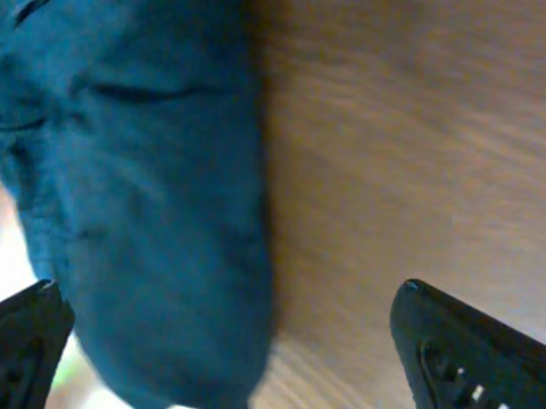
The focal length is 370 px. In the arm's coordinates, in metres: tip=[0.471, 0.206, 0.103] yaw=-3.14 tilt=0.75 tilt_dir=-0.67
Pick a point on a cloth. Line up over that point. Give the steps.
Cloth: at (154, 170)
Spot straight below the gripper: (361, 275)
Offset right in the image ≈ -0.070 m
Offset up in the image ≈ 0.050 m
Image right, in the arm's axes = (cos(yaw), sin(yaw)) = (cos(-3.14), sin(-3.14)) = (-1.000, -0.002)
Image up, in the arm's axes = (-sin(yaw), cos(yaw)) = (0.002, -1.000)
Move = offset right × image right + offset up × image up = -0.070 × (-1.000, -0.002) + 0.050 × (0.002, -1.000) = (0.070, -0.050) m
New position = tip + move = (0.471, 0.206) + (0.070, -0.050) = (0.541, 0.156) m
Distance to move = √(0.070² + (-0.050)²) = 0.086 m
Already lined up (within 0.02 m)? 0.086 ≥ 0.02, so no
